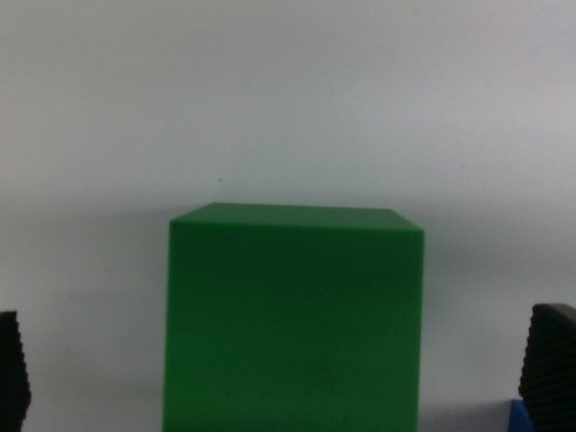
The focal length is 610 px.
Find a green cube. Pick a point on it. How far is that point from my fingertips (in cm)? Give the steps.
Where the fingertips would meet: pixel (287, 351), depth ≈ 11.9 cm
Green cube: pixel (296, 296), depth ≈ 12.3 cm
Forward = object depth - fingertip depth = 12.3 - 11.9 = 0.4 cm
Right of the fingertips ≈ 0.2 cm
Down from the fingertips ≈ -1.0 cm
Straight-line distance = √(forward² + right² + down²) = √(0.4² + 0.2² + (-1.0)²) = 1.1 cm
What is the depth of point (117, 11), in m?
0.175
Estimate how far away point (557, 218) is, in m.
0.166
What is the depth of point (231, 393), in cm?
12.5
